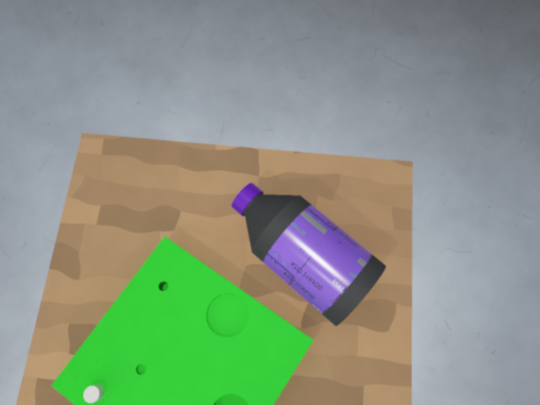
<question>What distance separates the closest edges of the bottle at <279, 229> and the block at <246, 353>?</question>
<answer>2.1cm</answer>
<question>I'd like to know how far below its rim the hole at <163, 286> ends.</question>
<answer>1.6cm</answer>
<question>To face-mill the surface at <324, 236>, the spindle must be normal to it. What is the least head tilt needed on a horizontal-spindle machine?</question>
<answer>69°</answer>
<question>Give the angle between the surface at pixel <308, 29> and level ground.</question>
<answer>0°</answer>
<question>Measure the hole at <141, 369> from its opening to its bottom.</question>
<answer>0.5cm</answer>
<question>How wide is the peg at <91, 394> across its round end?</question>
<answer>1.3cm</answer>
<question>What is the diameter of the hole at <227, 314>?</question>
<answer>3.8cm</answer>
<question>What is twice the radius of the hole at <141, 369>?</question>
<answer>0.9cm</answer>
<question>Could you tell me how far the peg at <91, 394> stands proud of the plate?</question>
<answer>1.1cm</answer>
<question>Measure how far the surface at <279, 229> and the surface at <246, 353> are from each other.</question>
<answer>11.1cm</answer>
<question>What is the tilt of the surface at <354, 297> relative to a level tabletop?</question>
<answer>18°</answer>
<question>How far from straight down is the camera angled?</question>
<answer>17°</answer>
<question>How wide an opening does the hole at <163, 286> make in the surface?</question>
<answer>0.9cm</answer>
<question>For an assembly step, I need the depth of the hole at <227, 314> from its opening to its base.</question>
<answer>0.4cm</answer>
